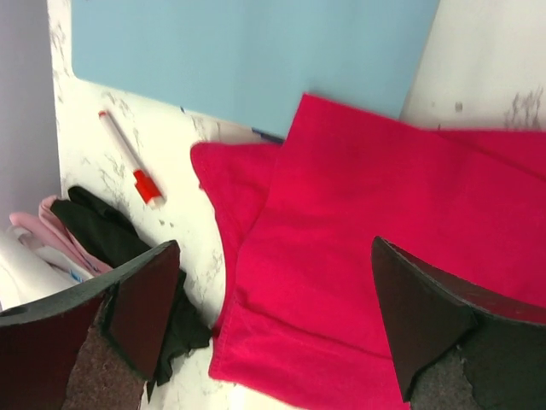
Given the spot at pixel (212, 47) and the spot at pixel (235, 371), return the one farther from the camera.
The spot at pixel (235, 371), I'd say.
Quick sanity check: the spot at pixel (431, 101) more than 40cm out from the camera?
No.
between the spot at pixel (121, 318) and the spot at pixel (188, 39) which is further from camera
It's the spot at pixel (188, 39).
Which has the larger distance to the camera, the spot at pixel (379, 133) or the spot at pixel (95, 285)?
It would be the spot at pixel (379, 133).
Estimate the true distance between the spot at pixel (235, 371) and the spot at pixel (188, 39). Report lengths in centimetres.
Roughly 27.8cm in a straight line.
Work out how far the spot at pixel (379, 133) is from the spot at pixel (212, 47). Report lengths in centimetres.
Just about 14.0cm.
